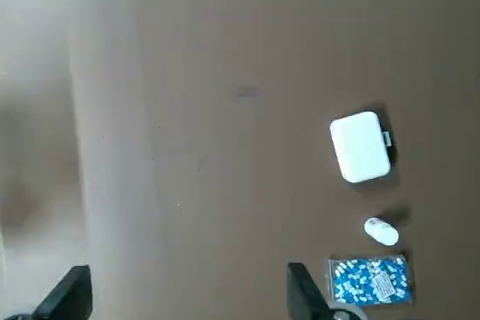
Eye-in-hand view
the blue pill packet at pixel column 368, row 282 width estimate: 8cm
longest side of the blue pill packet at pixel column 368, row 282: 13cm
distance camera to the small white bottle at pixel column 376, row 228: 55cm
